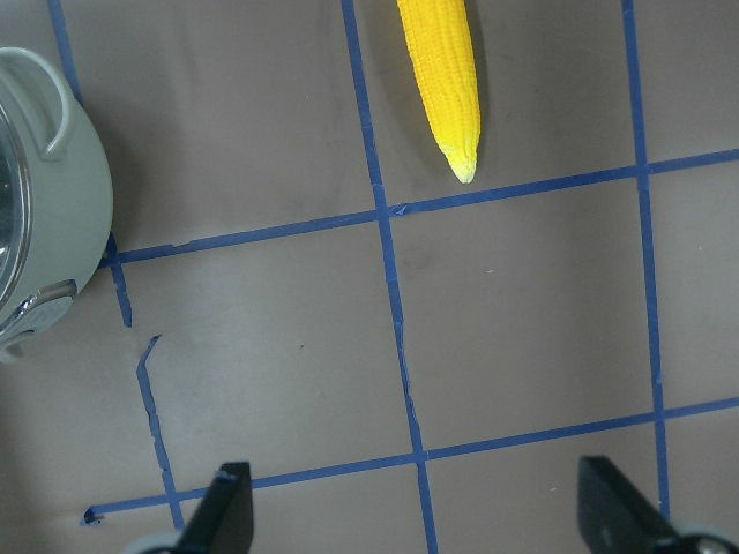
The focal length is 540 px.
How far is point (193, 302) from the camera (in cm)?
49.0
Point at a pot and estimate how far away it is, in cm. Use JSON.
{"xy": [54, 176], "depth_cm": 36.3}
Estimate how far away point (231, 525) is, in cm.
12.5
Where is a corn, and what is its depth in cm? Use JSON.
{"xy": [434, 23], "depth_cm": 41.2}
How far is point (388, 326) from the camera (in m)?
0.499
